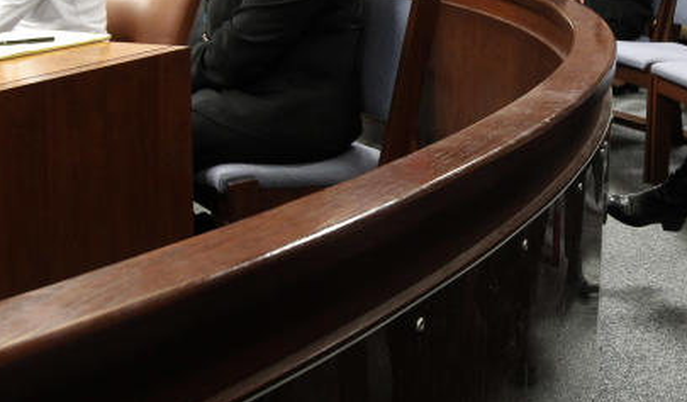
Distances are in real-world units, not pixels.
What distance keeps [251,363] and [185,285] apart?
0.12 m

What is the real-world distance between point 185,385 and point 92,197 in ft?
4.98

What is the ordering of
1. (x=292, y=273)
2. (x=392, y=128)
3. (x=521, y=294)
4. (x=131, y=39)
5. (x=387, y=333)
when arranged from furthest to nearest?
1. (x=131, y=39)
2. (x=392, y=128)
3. (x=521, y=294)
4. (x=387, y=333)
5. (x=292, y=273)

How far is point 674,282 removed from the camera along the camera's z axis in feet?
9.29

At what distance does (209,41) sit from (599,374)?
1.21 m

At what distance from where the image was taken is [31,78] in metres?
1.99

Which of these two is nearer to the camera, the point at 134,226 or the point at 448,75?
the point at 134,226

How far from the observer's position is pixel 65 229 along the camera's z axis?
212cm

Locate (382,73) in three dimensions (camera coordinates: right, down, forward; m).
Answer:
(0.09, -0.31, 2.59)

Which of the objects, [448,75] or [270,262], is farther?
[448,75]

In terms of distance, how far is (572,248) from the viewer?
59.2 inches

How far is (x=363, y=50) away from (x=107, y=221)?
2.62 feet

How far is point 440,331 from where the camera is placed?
1.04m

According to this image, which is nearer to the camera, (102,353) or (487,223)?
(102,353)

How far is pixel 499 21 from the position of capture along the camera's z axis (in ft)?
8.58

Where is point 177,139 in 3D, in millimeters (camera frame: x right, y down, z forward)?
(-345, -133, 2341)

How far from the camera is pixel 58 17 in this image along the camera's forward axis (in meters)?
2.95

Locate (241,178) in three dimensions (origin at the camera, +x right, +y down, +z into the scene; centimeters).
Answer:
(-22, -5, 241)

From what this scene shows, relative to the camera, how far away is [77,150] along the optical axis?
210 cm

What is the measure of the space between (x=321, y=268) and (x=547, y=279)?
2.09ft

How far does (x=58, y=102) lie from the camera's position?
204cm

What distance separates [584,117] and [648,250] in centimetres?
185

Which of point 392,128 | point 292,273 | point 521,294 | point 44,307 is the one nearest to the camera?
point 44,307
